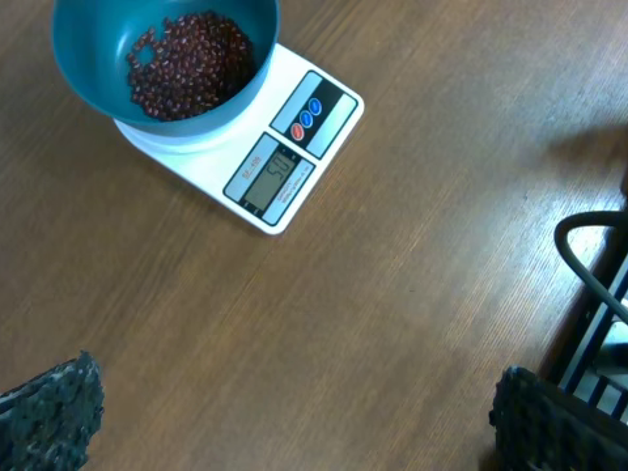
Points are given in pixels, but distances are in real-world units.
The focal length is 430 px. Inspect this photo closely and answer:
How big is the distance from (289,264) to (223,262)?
6.0cm

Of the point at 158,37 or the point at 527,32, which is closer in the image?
the point at 158,37

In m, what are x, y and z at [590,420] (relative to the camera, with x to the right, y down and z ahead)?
(0.046, 0.031, 0.071)

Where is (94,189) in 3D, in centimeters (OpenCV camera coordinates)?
(-20.5, -4.3, 39.1)

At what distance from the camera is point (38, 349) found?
36.3 centimetres

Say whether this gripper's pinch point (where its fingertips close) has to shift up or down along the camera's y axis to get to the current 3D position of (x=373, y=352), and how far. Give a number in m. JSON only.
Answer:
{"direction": "down", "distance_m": 0.067}

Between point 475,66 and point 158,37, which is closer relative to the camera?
point 158,37

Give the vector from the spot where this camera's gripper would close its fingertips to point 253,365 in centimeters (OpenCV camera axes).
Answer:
(-5.0, 7.8, 26.9)

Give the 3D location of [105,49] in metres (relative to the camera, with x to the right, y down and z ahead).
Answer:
(-0.177, -0.158, 0.354)

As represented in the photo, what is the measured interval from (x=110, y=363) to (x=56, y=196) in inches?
6.37

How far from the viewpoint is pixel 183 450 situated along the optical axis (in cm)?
35.0

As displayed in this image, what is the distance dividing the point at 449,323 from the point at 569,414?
311 millimetres

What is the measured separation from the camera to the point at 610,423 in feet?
0.229

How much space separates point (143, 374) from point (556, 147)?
0.431 meters

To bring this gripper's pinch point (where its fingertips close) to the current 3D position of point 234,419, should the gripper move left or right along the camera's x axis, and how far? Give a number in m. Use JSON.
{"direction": "left", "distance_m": 0.064}

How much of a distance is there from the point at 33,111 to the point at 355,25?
1.075 ft

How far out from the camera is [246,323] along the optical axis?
370 millimetres

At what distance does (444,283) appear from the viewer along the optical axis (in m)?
0.380

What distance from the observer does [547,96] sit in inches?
16.34

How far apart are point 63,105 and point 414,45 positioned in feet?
1.146

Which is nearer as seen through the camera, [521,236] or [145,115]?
[145,115]

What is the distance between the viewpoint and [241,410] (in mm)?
357

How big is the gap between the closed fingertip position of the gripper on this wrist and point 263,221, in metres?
0.283

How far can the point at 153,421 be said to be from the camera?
0.354 m

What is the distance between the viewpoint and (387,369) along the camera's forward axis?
1.200 ft
